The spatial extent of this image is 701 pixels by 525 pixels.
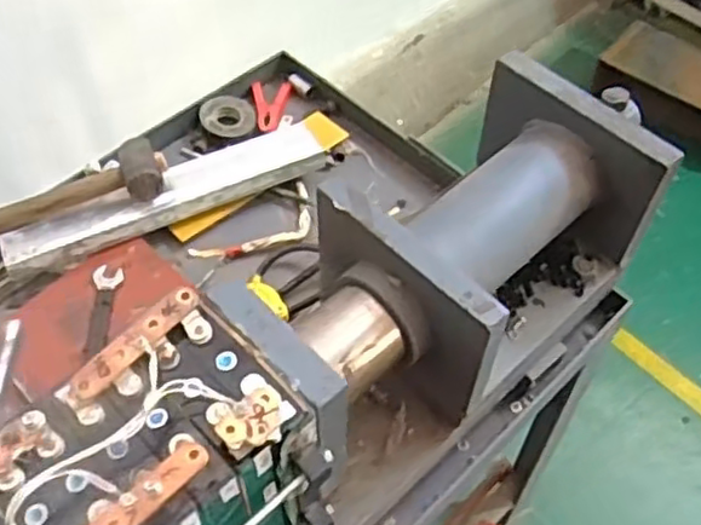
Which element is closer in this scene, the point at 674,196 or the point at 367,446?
the point at 367,446

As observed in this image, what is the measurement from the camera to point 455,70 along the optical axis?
2021 mm

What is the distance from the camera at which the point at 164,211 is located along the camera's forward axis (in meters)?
0.960

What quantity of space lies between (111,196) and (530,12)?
63.39 inches

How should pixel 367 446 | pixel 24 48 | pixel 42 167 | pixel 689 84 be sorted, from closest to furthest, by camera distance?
pixel 367 446 < pixel 24 48 < pixel 42 167 < pixel 689 84

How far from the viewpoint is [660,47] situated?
6.295 ft

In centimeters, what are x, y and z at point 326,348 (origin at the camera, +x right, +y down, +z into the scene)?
(-2.0, 7.0, 63.8)

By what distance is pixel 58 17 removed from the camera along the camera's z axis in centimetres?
134.4

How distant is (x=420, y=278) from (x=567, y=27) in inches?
74.53

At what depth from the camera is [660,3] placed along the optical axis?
7.080ft

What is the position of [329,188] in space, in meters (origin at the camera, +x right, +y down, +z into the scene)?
(-0.018, -0.064, 0.680)

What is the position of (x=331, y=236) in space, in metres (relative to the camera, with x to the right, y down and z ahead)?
(-0.018, -0.024, 0.715)

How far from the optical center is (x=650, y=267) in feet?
5.793

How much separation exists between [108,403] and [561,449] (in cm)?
118.0

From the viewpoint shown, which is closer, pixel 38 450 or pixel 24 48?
pixel 38 450

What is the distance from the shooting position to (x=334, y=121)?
42.60 inches

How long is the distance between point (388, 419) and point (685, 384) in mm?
1121

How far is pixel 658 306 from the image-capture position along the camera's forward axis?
1749 millimetres

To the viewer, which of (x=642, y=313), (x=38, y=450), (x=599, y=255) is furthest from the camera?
(x=642, y=313)

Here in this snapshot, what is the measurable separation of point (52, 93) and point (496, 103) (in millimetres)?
928

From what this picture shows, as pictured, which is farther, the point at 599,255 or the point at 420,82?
the point at 420,82

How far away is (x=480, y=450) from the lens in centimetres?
83.7

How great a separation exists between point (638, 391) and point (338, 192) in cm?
115.5
